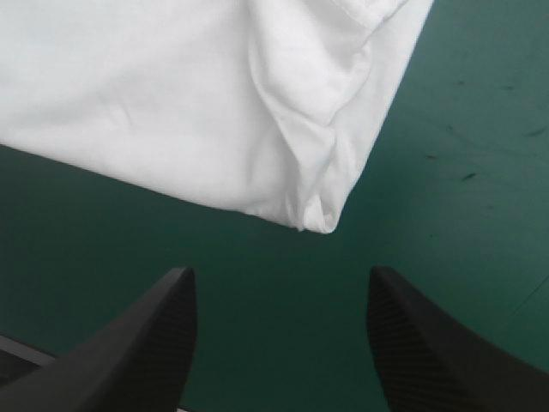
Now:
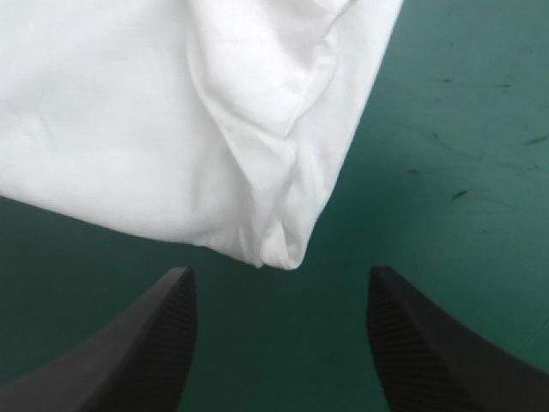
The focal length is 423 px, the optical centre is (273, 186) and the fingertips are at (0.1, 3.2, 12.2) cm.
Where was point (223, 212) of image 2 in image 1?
[272, 185]
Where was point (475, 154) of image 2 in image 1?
[483, 143]
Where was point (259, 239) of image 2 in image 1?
[303, 207]
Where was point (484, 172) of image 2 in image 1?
[490, 158]
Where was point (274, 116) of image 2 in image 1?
[319, 108]
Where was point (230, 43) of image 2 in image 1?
[286, 50]
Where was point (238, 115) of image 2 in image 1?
[290, 107]
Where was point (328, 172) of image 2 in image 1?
[359, 156]
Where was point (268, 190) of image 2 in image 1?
[312, 166]
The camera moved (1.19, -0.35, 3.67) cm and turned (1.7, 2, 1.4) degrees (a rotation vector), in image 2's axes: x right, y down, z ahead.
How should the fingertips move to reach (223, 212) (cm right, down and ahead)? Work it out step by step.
Same point in image 1: (272, 185)
Lens distortion: small
Corrected for the turn = (272, 185) rotated by (-1.7, -2, -1.4) degrees = (257, 198)
Disparity in x = 257 − 223 = 34 px
Pixels from centre = 257 − 273 = -16 px
Depth = (focal length × move right − pixels from centre × move ahead) / disparity = (423 × 1.19 − (-16) × 3.67) / 34 = (503.37 − (-58.72)) / 34 = 562.09 / 34 = 16.5 cm
Right of the camera = (x − centre x) × depth / focal length = (223 − 273) × 16.5 / 423 = -2.0 cm
Down from the camera = (y − centre y) × depth / focal length = (212 − 186) × 16.5 / 423 = 1.0 cm
From the fingertips = (right, down, depth) − fingertips = (-2.0, 1.0, 16.5) − (0.1, 3.2, 12.2) = (-2.1, -2.2, 4.3) cm
Between the fingers? no
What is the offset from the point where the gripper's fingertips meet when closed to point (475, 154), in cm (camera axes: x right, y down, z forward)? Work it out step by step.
Same point in image 1: (483, 143)
Lens distortion: small
Corrected for the turn = (483, 143) rotated by (-1.7, -2, -1.4) degrees = (463, 151)
Disparity in x = 463 − 475 = -12 px
Pixels from centre = 463 − 273 = 190 px
Depth = (focal length × move right − pixels from centre × move ahead) / disparity = (423 × 1.19 − 190 × 3.67) / (-12) = (503.37 − 697.3) / (-12) = -193.93 / (-12) = 16.2 cm
Right of the camera = (x − centre x) × depth / focal length = (475 − 273) × 16.2 / 423 = 7.7 cm
Down from the camera = (y − centre y) × depth / focal length = (154 − 186) × 16.2 / 423 = -1.2 cm
From the fingertips = (right, down, depth) − fingertips = (7.7, -1.2, 16.2) − (0.1, 3.2, 12.2) = (7.6, -4.4, 4.0) cm
Between the fingers? no
